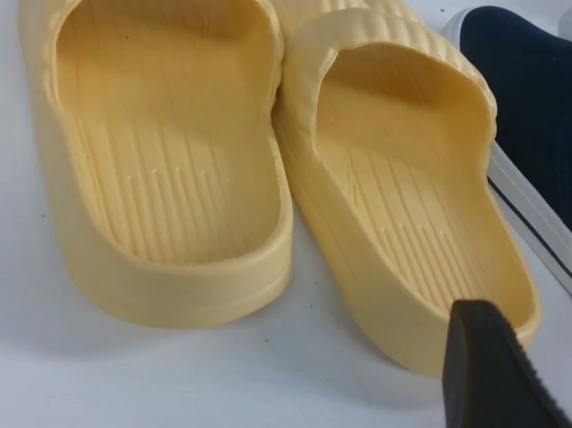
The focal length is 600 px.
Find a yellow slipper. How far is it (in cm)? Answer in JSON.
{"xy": [151, 31], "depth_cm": 27.9}
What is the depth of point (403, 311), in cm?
21.1
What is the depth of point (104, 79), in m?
0.252
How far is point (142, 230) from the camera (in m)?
0.209
